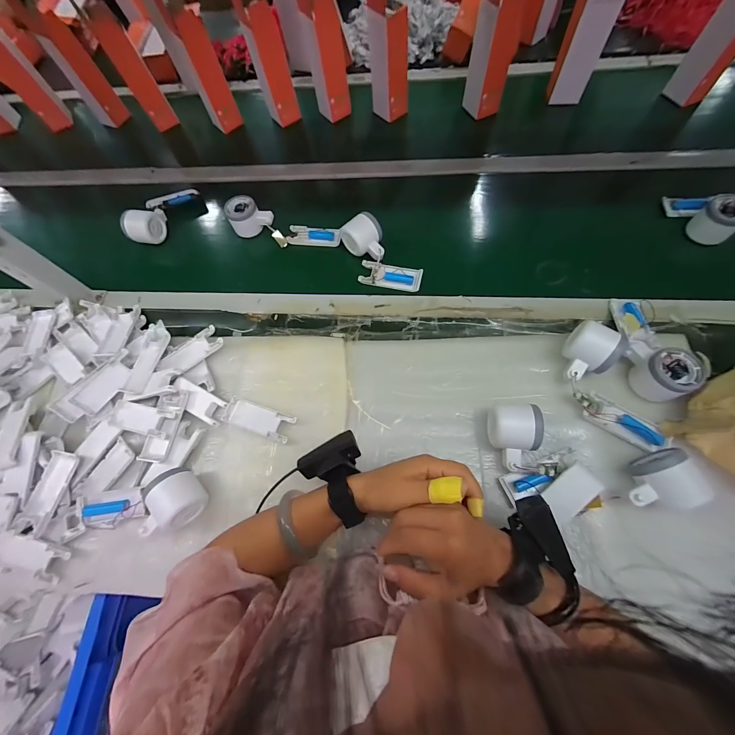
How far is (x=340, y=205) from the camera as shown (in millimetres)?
998

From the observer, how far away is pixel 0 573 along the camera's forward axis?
1.285 feet

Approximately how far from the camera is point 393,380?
47.1cm

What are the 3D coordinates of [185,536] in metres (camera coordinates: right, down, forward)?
(-0.234, 0.217, 0.407)

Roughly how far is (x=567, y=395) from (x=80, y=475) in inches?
26.39

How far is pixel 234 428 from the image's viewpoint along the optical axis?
1.488ft

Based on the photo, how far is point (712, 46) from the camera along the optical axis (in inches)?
22.87

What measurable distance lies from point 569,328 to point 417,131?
0.787 meters

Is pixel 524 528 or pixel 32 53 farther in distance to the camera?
pixel 32 53

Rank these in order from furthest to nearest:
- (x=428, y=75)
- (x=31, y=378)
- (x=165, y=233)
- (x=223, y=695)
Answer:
(x=428, y=75), (x=165, y=233), (x=31, y=378), (x=223, y=695)

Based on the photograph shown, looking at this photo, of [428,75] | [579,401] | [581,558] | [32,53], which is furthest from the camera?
[32,53]

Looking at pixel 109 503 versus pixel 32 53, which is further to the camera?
pixel 32 53

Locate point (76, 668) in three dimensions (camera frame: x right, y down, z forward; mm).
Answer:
(-369, 381, 401)

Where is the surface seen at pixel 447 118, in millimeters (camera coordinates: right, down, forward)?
(216, -677, 859)

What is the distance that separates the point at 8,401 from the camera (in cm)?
48.0

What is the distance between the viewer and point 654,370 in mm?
393

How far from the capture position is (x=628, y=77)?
29.20 inches

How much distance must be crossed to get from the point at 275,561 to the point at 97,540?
262 millimetres

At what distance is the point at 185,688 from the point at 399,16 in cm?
92.9

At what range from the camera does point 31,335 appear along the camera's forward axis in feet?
1.753

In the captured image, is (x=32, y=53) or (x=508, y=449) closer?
(x=508, y=449)

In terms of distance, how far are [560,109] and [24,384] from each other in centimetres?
117.1

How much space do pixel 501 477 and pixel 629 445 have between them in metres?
0.167
